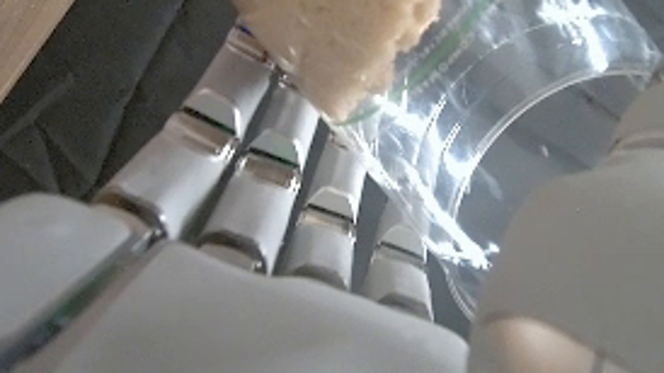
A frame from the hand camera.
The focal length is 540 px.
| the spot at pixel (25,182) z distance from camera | 22.8in |
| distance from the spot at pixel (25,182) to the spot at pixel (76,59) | 5.0in |
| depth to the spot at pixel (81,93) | 23.0in |
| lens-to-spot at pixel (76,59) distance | 22.9in |
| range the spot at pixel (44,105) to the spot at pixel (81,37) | 2.9in |
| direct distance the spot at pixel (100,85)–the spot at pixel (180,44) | 3.6in |
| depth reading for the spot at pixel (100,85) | 23.2in |
